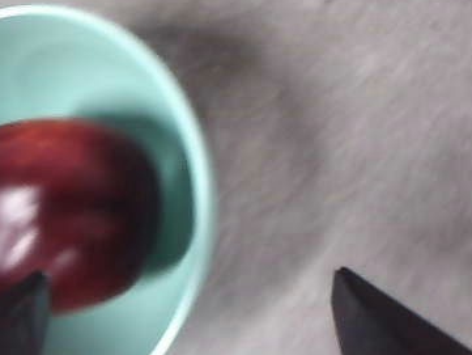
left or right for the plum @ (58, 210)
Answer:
left
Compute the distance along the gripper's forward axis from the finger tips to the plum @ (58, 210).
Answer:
about 0.046 m
